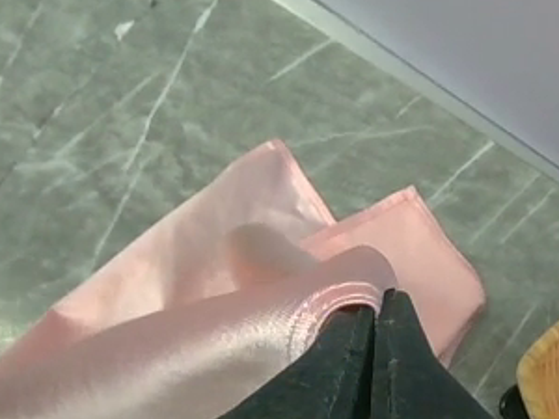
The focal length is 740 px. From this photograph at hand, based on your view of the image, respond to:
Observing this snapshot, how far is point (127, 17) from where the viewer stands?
0.548 metres

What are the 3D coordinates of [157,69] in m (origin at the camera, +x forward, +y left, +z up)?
(0.539, 0.084, 0.099)

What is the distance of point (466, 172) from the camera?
55.6 cm

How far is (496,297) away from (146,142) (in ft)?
0.895

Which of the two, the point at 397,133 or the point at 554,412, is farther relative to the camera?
the point at 397,133

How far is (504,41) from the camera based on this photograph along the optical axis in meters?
0.503

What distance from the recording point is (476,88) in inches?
22.15

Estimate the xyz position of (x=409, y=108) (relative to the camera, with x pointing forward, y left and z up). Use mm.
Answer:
(565, -101, 79)

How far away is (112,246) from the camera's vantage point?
0.493 m

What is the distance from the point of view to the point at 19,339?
0.460 m

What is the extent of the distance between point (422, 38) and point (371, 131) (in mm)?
81

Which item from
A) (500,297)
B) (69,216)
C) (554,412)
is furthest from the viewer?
(500,297)

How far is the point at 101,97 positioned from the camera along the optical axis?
0.525m

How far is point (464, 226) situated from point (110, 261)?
0.824 ft

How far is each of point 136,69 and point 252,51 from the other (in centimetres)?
8.4

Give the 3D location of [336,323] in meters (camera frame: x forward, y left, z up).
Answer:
(0.123, -0.010, -0.019)

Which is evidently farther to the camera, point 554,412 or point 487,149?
point 487,149

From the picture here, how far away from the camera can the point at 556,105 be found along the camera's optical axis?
52.4 cm

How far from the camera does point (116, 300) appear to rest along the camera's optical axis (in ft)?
1.558

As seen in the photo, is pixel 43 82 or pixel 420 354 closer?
pixel 420 354

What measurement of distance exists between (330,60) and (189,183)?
14.8cm

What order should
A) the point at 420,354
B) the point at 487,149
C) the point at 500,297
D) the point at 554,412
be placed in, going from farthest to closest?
the point at 487,149 > the point at 500,297 > the point at 554,412 > the point at 420,354

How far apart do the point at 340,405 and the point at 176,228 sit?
0.421 meters
